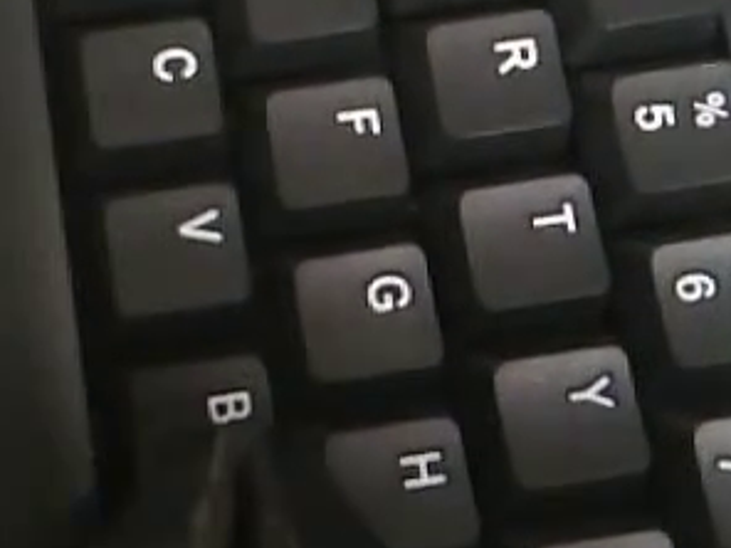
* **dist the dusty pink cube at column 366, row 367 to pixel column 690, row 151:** not in view
